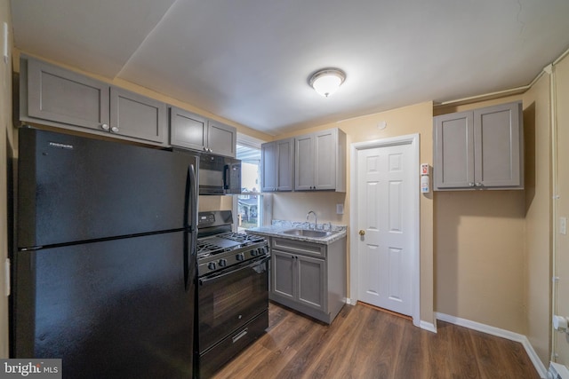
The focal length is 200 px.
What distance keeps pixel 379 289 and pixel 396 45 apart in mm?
2589

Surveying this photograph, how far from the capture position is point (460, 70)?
167 centimetres

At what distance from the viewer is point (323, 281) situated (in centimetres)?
224

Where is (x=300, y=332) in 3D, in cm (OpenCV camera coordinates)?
(16, 151, 214)

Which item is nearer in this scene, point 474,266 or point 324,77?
point 324,77

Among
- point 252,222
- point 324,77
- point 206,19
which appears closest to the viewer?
point 206,19

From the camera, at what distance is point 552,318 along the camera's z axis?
1517 millimetres

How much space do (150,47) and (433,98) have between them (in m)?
2.62

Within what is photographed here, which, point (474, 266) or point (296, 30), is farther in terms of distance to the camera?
point (474, 266)

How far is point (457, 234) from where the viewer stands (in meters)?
2.24

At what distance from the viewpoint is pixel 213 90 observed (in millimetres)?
2018

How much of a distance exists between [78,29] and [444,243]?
11.8ft

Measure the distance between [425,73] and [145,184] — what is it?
230 cm

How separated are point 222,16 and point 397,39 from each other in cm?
112

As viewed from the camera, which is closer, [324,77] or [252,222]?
[324,77]

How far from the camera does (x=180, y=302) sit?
1.38 metres

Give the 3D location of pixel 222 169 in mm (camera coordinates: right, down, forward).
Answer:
(-695, -230, 2279)

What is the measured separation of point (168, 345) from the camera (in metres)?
1.32

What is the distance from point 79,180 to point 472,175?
2.99 meters

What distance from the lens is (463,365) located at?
170 cm

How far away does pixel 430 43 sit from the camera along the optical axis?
1.37 m

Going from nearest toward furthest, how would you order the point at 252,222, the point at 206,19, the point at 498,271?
the point at 206,19
the point at 498,271
the point at 252,222

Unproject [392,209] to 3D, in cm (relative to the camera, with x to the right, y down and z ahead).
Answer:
(134, 25, 251)
